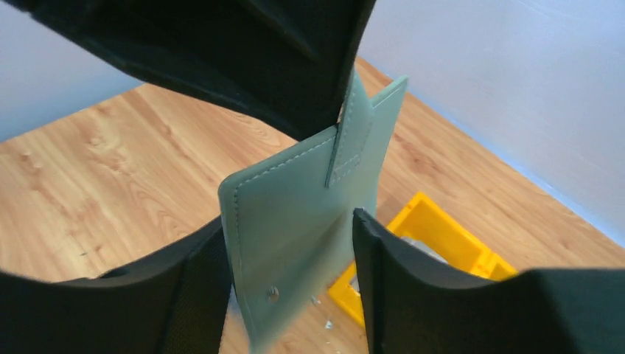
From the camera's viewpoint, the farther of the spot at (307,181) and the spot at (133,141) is the spot at (133,141).
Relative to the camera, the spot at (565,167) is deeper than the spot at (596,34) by 11.7 cm.
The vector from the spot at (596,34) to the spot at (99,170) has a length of 73.2 cm.
